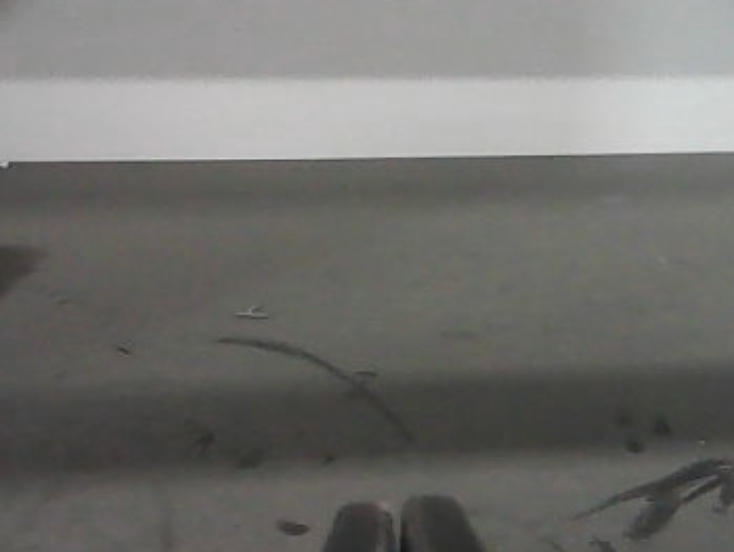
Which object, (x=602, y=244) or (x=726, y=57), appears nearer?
(x=602, y=244)

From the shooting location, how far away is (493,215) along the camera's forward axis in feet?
2.704

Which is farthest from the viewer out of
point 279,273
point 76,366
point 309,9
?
point 309,9

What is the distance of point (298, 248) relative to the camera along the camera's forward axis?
75.0cm

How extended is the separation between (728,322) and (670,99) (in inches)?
17.17

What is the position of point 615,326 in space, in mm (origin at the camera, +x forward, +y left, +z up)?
(618, -150, -30)

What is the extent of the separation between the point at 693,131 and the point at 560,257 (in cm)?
36.8

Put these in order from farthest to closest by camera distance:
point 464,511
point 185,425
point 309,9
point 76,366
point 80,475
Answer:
1. point 309,9
2. point 76,366
3. point 185,425
4. point 80,475
5. point 464,511

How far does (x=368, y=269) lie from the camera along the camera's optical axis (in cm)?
70.7

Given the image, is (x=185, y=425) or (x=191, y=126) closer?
(x=185, y=425)

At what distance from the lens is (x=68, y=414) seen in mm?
511

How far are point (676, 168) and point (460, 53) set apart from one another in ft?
0.750

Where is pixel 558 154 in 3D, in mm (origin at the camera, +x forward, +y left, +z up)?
(1017, -189, 120)

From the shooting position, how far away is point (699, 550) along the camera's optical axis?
405 millimetres

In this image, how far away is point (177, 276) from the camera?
2.285 feet

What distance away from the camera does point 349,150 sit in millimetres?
997

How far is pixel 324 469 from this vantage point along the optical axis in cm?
46.4

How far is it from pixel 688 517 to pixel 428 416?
136 millimetres

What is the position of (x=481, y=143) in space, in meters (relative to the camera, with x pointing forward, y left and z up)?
(1.007, -0.111, 0.129)

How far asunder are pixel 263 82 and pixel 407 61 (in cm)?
13.5

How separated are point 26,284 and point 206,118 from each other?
33.9 centimetres

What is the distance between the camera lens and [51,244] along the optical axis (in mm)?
752

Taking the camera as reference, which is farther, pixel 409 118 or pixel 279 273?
pixel 409 118
